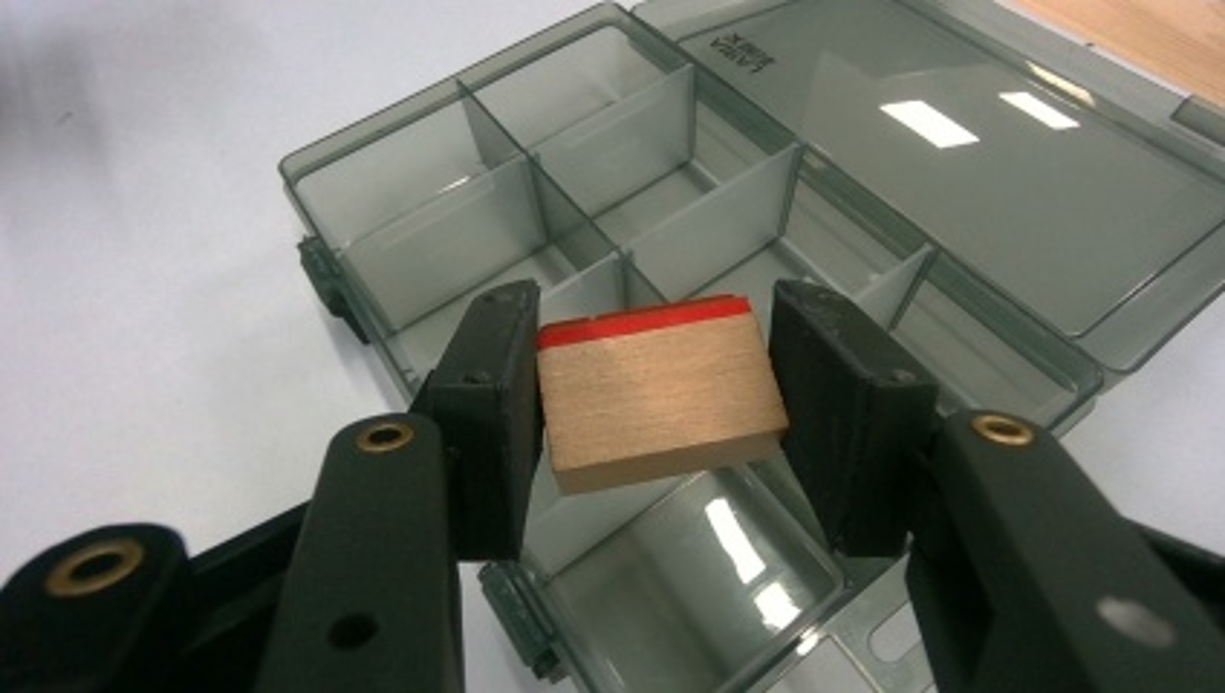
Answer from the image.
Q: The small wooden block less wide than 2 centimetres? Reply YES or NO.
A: NO.
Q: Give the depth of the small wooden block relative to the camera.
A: Around 8.8 centimetres.
